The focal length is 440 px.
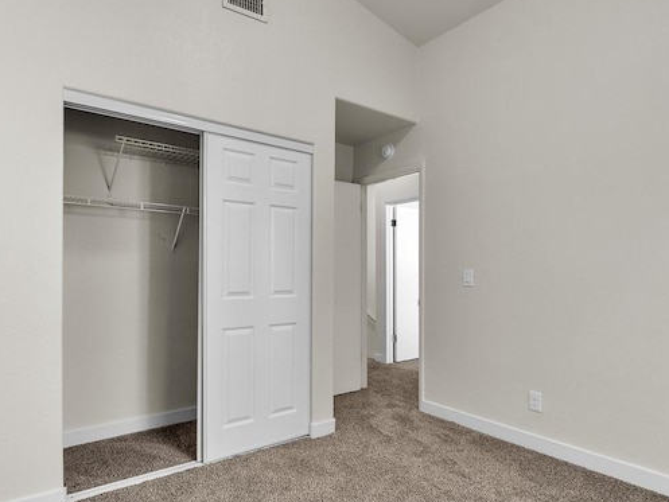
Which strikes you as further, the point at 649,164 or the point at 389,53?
the point at 389,53

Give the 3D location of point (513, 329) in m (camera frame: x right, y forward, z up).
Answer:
(1.19, 3.05, -0.52)

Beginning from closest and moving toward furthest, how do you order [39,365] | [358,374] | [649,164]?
[39,365] → [649,164] → [358,374]

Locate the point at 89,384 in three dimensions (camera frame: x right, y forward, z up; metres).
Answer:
(-1.63, 2.85, -0.89)

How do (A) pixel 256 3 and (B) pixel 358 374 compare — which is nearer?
(A) pixel 256 3

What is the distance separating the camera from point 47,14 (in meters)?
1.99

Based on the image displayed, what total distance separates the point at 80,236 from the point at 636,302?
10.9 feet

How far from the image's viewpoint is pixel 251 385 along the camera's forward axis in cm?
273

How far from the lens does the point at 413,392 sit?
13.6ft

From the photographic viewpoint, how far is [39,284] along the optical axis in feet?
6.45

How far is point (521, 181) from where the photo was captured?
3007 mm

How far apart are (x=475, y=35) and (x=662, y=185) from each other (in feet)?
5.50

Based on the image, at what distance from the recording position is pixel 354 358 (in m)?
4.17

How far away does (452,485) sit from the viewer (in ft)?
7.81

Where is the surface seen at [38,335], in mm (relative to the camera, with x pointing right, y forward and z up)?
(-1372, 1965, -393)

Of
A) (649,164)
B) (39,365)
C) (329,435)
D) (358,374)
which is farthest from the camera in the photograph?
(358,374)

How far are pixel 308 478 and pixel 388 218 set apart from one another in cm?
343

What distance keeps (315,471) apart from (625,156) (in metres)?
2.44

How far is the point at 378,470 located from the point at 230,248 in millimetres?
1536

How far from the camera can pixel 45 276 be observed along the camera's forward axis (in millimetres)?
1983

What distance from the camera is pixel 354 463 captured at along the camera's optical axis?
2596mm

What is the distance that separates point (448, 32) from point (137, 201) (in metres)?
2.69

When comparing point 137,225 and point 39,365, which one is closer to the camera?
point 39,365
